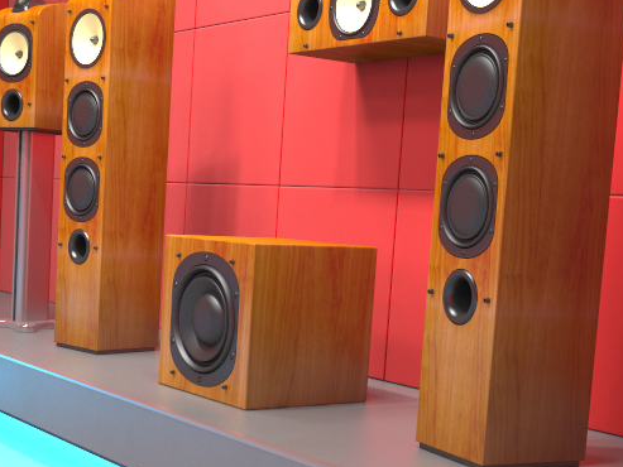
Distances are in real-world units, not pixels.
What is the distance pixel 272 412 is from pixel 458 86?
80 centimetres

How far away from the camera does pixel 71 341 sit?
3146 mm

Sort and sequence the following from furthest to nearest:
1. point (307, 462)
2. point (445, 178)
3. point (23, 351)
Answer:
point (23, 351) > point (445, 178) > point (307, 462)

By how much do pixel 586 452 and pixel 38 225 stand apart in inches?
80.0

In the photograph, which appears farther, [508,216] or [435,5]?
[435,5]

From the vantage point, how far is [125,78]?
310cm

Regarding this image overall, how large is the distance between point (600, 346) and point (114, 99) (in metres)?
1.45

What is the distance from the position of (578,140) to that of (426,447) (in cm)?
62

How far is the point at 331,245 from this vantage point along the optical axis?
2.53 metres

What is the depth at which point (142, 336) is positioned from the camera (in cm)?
319

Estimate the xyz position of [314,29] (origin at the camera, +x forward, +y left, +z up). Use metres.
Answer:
(2.86, 0.00, 0.51)

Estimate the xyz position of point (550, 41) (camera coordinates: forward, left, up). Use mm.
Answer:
(1974, -398, 321)

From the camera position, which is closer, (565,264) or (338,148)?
(565,264)

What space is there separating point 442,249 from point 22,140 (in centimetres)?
188

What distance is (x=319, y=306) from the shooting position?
2497 mm

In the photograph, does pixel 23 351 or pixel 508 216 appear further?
pixel 23 351

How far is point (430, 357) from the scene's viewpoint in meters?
2.11

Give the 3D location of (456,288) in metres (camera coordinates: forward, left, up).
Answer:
(2.07, -0.26, -0.10)

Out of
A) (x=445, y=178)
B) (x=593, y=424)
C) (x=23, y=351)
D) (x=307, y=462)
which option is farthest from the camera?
(x=23, y=351)

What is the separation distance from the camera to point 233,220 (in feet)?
11.5

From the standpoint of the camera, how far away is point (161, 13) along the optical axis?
10.4 ft

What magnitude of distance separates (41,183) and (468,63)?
6.31ft

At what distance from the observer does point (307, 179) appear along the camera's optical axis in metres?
3.22
